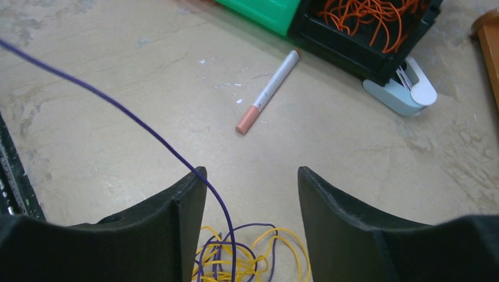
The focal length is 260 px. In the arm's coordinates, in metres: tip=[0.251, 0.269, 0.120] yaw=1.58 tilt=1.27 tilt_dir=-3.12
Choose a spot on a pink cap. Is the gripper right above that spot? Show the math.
Pink cap: pixel (243, 126)
Where the gripper would land: (255, 202)
Error right in the picture ≈ -0.012 m
Error up in the picture ≈ 0.077 m
Picture right, in the arm's axes = (cos(yaw), sin(yaw)) = (cos(1.58), sin(1.58)) = (-0.009, 1.000)
Picture up, in the arm's axes = (-sin(yaw), cos(yaw)) = (-1.000, -0.009)
Move = error right · picture right + error up · picture up = -0.012 · (-0.009, 1.000) + 0.077 · (-1.000, -0.009) = (-0.077, -0.013) m
Target = tip + move = (0.251, 0.269) + (-0.077, -0.013) = (0.174, 0.256) m
Distance to move = √((-0.077)² + (-0.013)²) = 0.078 m
Lined up (within 0.02 m)? 0.078 ≥ 0.02, so no
